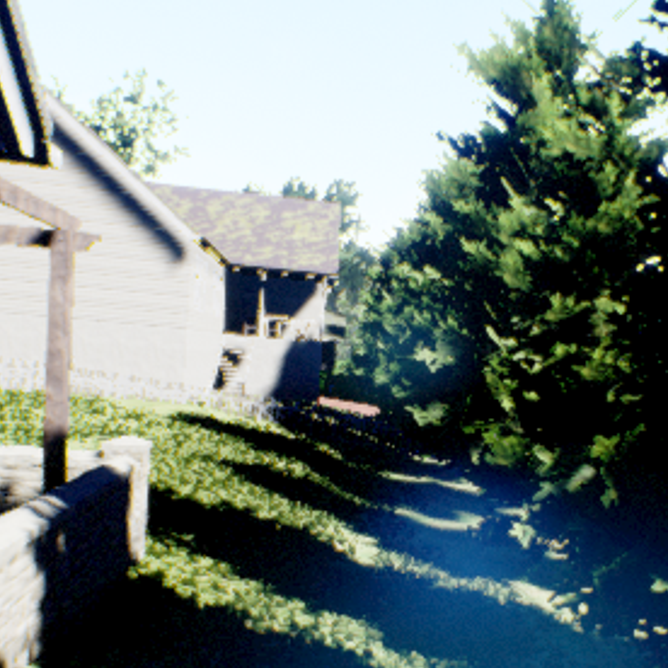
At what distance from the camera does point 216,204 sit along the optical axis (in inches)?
1735

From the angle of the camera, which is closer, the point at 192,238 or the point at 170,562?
the point at 170,562

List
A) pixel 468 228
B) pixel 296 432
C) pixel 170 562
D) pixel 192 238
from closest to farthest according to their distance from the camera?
pixel 170 562
pixel 468 228
pixel 296 432
pixel 192 238

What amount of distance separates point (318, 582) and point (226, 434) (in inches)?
481

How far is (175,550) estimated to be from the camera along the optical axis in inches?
424

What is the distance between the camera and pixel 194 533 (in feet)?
38.3

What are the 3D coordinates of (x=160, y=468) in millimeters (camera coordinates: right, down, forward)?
(-3514, 2863, 16355)

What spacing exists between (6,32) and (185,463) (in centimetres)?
1356

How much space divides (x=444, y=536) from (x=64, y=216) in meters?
11.0

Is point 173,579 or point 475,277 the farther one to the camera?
point 475,277

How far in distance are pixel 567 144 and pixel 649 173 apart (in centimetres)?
539

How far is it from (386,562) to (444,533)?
135 inches

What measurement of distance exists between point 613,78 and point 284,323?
91.6ft

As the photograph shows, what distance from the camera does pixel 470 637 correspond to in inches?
360

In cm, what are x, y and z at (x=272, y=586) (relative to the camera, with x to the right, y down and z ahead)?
(-77, 324, 968)

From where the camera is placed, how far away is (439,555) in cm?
1393

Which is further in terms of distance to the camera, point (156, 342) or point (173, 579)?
point (156, 342)

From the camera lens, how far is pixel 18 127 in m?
5.12

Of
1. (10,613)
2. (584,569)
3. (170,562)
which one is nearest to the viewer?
(10,613)

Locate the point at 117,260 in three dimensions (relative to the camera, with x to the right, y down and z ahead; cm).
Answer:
(-769, -246, 2999)

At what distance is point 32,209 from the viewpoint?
649 centimetres

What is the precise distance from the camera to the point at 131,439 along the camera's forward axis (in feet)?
29.4

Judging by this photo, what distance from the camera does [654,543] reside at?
797cm
